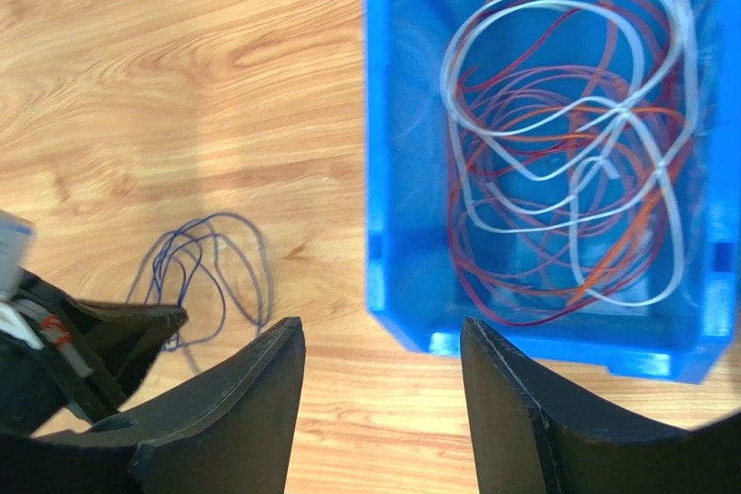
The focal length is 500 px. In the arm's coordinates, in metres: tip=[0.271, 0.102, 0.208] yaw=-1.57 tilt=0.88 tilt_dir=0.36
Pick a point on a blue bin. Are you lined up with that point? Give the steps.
Blue bin: at (391, 167)
Where the gripper would land if it went straight down: (502, 274)
Error right in the picture ≈ -0.033 m
Error up in the picture ≈ 0.059 m
Picture right, in the arm's axes = (cos(yaw), sin(yaw)) = (cos(-1.57), sin(-1.57)) = (0.001, -1.000)
Picture up, in the arm's axes = (-sin(yaw), cos(yaw)) = (1.000, 0.001)
Move = error right × picture right + error up × picture up = -0.033 × (0.001, -1.000) + 0.059 × (1.000, 0.001) = (0.059, 0.033) m
Goal = tip + move = (0.271, 0.102) + (0.059, 0.033) = (0.330, 0.135) m
Distance to move = √(0.059² + 0.033²) = 0.068 m
Lined up (within 0.02 m)? 0.068 ≥ 0.02, so no
